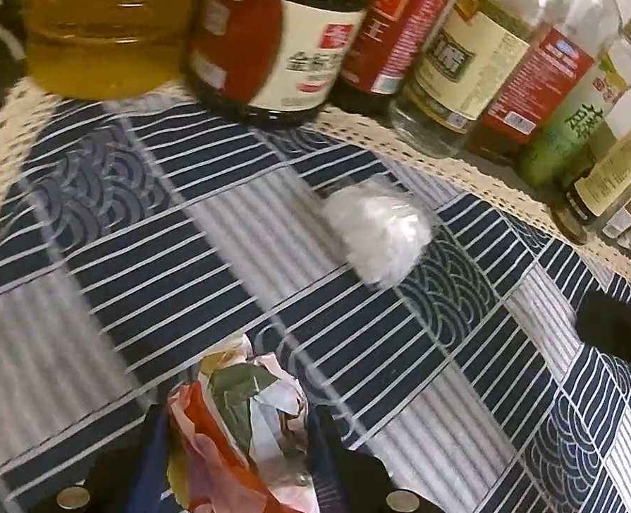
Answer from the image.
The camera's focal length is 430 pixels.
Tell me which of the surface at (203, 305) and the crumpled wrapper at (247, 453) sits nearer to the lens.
The crumpled wrapper at (247, 453).
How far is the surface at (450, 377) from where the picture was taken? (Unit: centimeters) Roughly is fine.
23 cm.
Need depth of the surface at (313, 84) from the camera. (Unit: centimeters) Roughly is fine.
26 cm.
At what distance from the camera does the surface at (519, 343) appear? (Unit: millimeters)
268 mm.
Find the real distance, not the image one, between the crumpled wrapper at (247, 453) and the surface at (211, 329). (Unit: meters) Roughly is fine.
0.10 m.
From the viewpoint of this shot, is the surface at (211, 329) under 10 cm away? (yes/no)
No.
